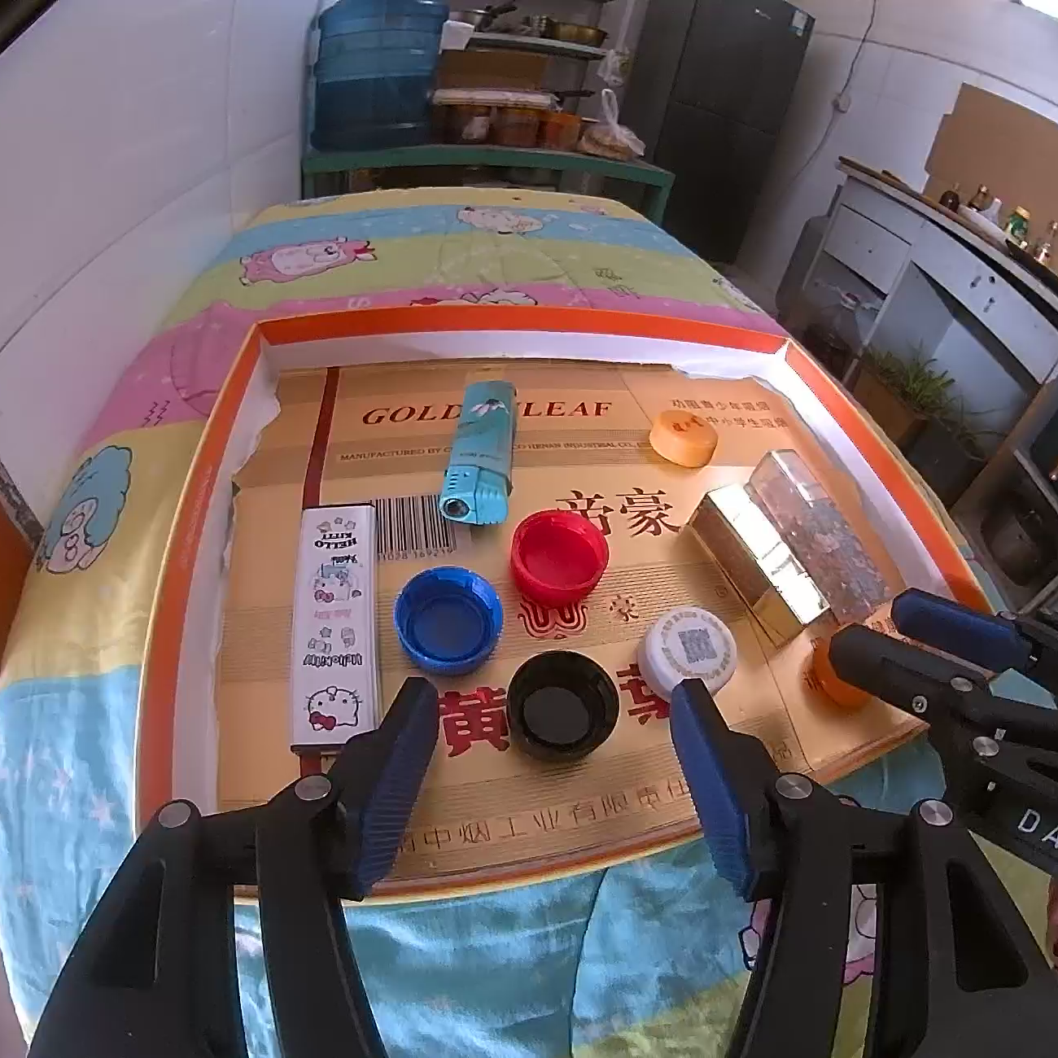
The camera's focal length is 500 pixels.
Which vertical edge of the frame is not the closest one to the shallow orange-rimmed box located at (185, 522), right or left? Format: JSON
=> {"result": "right"}
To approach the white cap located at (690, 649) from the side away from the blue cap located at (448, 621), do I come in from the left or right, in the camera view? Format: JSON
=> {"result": "right"}
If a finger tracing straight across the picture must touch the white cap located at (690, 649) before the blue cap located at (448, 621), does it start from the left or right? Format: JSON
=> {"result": "right"}
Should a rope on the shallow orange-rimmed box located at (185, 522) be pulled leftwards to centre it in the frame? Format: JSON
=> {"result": "no"}
